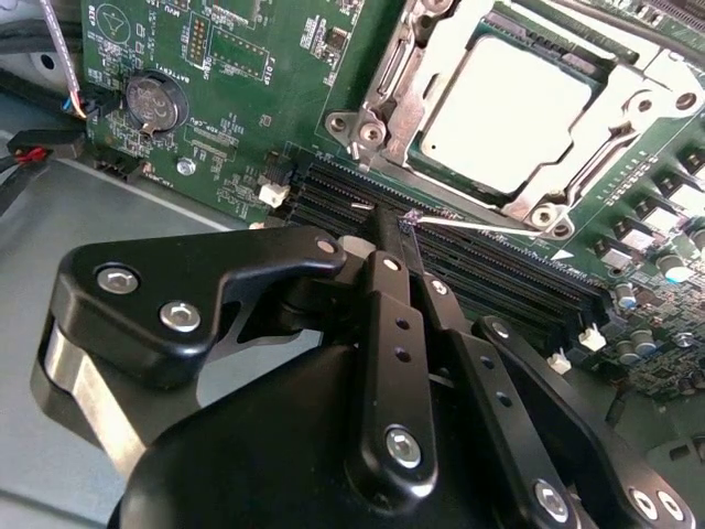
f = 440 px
Can you tell how far the surface at column 625, row 462 is from the camera?
A. 3.4 inches B. 5.7 inches
-> A
depth of the cpu cover located at column 617, row 122
A. 2.7 inches B. 1.3 inches C. 5.4 inches
-> C
Give me the depth of the surface at column 291, row 371.
A. 1.3 inches B. 2.0 inches C. 4.7 inches D. 3.0 inches
-> D
The surface at column 24, row 278 nearer to the lens than the surface at column 561, row 449?
A. No B. Yes
-> A
